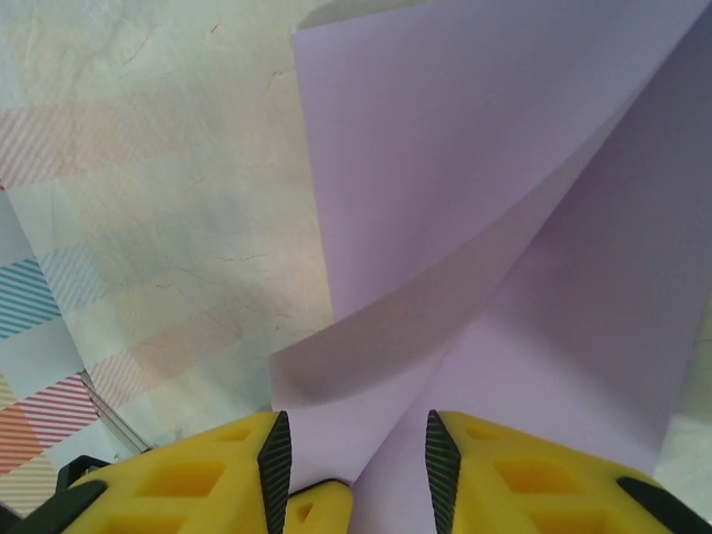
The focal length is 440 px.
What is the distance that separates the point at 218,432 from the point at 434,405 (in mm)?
76

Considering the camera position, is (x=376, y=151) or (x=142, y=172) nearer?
(x=376, y=151)

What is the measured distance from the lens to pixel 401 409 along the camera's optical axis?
146 millimetres

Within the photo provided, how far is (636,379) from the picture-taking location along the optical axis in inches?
3.55

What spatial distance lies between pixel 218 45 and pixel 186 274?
122 millimetres

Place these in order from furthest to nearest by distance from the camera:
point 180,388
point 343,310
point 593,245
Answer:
point 180,388 > point 343,310 > point 593,245

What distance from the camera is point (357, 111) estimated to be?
0.369 feet

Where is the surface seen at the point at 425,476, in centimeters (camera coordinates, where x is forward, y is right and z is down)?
(15.3, 2.6, 7.3)

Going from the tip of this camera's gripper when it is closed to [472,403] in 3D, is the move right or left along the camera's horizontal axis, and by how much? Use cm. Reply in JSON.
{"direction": "right", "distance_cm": 3.3}

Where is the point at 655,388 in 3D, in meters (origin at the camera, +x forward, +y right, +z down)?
(0.088, 0.062, 0.025)

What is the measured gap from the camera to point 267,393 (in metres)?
0.213

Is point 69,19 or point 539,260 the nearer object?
point 539,260

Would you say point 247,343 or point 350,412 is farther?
point 247,343

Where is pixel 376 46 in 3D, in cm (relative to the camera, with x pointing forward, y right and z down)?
(10.1, 0.6, -5.2)

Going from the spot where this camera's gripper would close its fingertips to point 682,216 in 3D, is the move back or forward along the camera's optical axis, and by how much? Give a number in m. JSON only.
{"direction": "back", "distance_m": 0.019}

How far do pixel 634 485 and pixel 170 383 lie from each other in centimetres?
31.5

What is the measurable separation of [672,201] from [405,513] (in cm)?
14.9

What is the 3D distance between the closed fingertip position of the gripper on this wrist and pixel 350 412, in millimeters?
61

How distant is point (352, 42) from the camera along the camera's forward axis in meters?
0.105

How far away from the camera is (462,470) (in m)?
0.066

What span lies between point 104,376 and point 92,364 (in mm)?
30

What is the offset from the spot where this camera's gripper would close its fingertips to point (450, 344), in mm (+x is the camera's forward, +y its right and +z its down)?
(29, 26, -14)

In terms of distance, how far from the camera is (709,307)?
0.252ft

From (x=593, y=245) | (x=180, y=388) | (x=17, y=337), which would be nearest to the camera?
(x=593, y=245)

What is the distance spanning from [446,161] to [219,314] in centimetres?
15.2

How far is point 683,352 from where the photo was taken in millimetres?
82

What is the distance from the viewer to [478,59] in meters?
0.087
